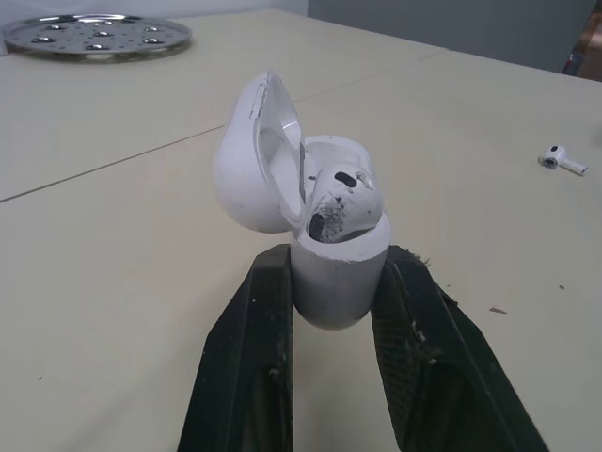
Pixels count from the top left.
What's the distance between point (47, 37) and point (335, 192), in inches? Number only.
19.0

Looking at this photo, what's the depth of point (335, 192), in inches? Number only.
2.8

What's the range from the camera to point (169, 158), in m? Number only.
0.232

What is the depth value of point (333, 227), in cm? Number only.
7.1

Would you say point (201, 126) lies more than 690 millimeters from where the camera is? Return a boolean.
false

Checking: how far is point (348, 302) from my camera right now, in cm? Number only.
7.8

